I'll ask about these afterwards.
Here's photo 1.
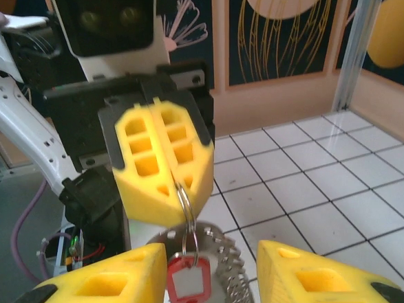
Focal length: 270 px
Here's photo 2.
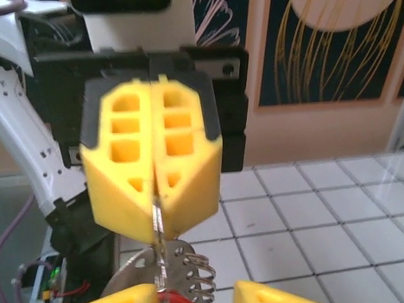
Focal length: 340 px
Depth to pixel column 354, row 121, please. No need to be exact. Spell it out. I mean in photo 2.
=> Thirty-four inches.
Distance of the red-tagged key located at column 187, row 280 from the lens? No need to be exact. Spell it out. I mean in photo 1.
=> Five inches.
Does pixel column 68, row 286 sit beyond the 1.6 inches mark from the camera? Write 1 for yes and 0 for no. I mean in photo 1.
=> 1
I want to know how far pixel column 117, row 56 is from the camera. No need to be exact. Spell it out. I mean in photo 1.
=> Six inches.
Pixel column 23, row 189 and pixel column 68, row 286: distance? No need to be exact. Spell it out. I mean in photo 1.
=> Twenty-seven inches.
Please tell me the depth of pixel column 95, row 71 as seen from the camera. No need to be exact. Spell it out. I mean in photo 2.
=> Six inches.
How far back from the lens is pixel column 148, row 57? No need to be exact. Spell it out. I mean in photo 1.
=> Seven inches.
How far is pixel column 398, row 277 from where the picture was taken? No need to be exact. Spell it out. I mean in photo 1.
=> Sixteen inches.
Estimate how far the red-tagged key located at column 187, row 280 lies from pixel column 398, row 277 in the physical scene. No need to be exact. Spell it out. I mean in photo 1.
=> Eighteen inches.
